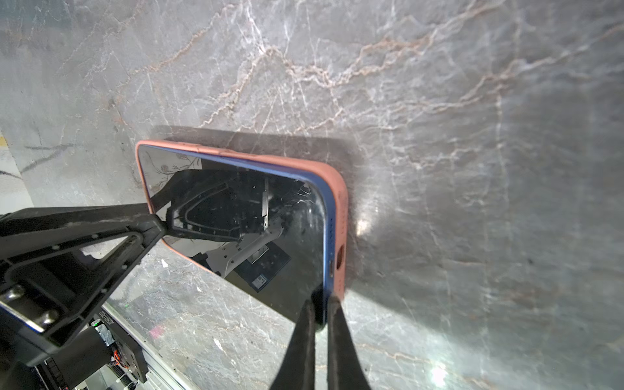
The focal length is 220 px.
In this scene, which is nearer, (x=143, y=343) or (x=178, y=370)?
(x=178, y=370)

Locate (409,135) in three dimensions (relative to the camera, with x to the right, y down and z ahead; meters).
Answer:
(0.030, -0.016, 0.075)

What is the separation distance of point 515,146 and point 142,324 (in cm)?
42.5

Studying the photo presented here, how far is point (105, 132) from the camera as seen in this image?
0.19 m

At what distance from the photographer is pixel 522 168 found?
2.48 inches

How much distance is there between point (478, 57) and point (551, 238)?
5.3 centimetres

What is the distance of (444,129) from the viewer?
6.9 cm

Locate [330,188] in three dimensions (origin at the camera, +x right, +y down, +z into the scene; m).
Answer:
(0.004, 0.001, 0.085)

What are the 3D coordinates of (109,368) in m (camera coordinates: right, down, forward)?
(-0.356, 0.286, 0.372)

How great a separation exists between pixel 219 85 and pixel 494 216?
126 millimetres

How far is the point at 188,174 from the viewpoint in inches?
4.96

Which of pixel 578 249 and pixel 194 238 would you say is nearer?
pixel 578 249

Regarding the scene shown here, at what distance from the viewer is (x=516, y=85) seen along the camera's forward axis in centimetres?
5.9

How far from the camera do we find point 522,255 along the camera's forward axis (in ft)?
0.23

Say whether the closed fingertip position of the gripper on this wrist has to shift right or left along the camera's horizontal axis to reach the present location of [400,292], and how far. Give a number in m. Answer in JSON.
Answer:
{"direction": "right", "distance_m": 0.035}

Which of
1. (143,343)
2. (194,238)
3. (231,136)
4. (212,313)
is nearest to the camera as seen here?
(231,136)

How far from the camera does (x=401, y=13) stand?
67 millimetres

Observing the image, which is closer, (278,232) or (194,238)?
(278,232)

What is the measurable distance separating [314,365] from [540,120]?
9.1 centimetres

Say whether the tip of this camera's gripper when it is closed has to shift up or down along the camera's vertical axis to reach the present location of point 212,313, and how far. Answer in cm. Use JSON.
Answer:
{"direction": "down", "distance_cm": 4.9}

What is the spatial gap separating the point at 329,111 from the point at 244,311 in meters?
0.15

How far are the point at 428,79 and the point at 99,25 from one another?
21.2 cm

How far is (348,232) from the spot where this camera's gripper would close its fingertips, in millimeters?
35

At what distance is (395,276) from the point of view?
9.2 centimetres

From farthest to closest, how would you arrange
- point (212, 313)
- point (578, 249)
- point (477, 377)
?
1. point (212, 313)
2. point (477, 377)
3. point (578, 249)

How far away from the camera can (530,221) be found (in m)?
0.07

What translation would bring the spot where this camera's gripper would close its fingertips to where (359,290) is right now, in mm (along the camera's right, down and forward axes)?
(20, -5, 9)
